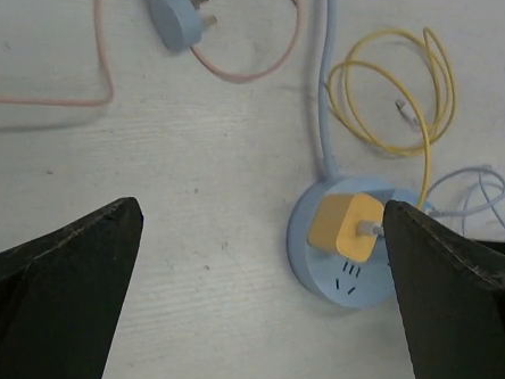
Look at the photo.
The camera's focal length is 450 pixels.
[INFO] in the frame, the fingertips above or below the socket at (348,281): Above
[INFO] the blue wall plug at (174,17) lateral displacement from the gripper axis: Left: 6.3 centimetres
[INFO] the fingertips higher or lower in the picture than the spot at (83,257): Higher
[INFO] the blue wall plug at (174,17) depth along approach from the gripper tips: 17.6 centimetres
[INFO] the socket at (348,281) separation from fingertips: 20.7 centimetres
